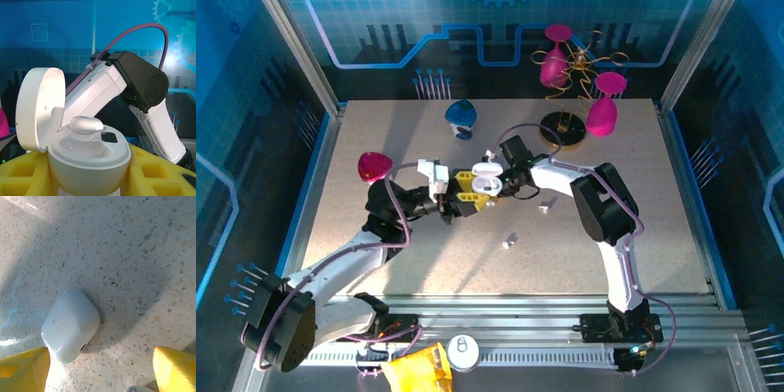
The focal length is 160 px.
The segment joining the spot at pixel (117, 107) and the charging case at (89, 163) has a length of 70.1 cm.
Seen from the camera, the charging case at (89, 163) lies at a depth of 6.1 cm.
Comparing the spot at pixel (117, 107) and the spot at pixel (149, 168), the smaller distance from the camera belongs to the spot at pixel (149, 168).
